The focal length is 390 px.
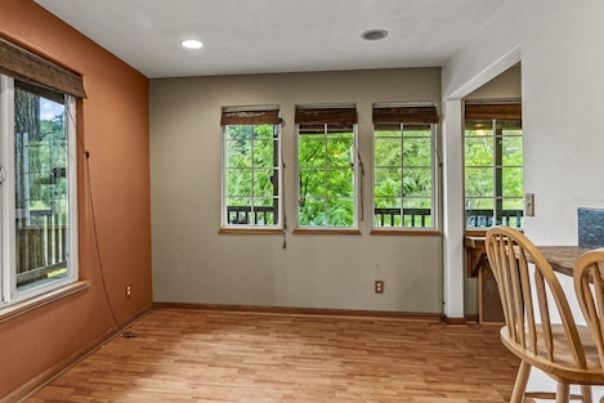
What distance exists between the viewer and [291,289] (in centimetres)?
390

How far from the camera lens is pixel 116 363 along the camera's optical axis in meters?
2.60

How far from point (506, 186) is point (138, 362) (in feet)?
11.9

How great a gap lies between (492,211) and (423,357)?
176cm

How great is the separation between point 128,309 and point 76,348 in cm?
81

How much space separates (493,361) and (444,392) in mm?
723

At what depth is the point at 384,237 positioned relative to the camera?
12.7 feet

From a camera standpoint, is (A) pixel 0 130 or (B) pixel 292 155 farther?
(B) pixel 292 155

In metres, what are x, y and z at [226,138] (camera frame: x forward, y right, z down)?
(4.03, -0.81, -0.66)

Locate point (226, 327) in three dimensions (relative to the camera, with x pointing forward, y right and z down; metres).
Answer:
(3.43, -0.70, 1.15)

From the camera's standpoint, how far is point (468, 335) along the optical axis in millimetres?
3441

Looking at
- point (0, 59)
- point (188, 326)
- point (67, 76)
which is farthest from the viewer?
point (188, 326)

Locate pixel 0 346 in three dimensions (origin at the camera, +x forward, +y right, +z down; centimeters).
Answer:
(197, -166, 80)

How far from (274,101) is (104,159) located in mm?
1723

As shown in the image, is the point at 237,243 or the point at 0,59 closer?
the point at 0,59

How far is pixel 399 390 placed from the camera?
2377 mm

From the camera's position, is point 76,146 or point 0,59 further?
point 76,146

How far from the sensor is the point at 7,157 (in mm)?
2158

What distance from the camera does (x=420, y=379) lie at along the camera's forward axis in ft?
8.36

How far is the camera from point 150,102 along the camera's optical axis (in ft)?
13.0

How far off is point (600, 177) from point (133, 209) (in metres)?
3.41

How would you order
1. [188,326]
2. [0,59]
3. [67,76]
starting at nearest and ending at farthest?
1. [0,59]
2. [67,76]
3. [188,326]

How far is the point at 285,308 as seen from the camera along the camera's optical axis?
3.89 metres
